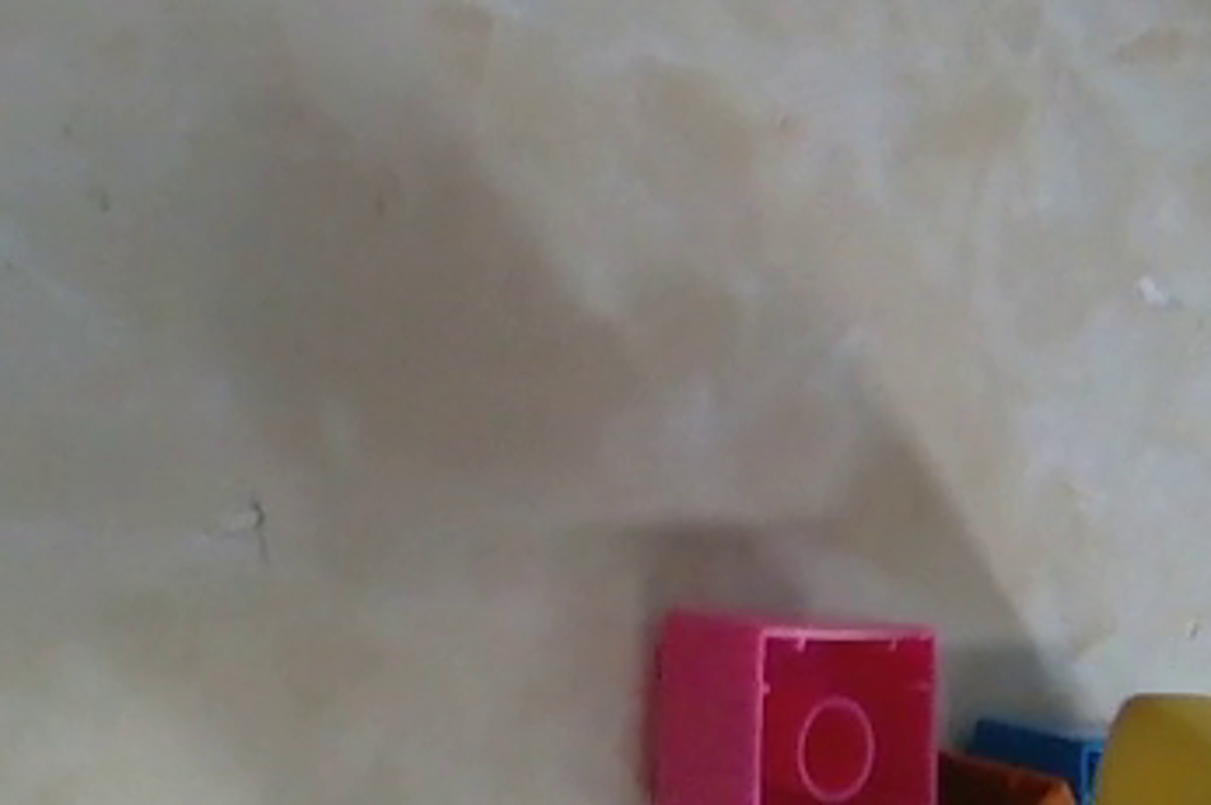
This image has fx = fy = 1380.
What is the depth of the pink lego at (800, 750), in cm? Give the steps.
Physical span ≈ 3.7 cm
Endpoints: (652, 750), (932, 750)
Apparent span = 932 - 652 = 280 px
Depth = focal length × physical span / apparent span = 1380 × 3.7 / 280 = 18.2 cm
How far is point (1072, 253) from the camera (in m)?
0.241
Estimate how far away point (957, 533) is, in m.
0.221
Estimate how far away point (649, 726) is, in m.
0.190
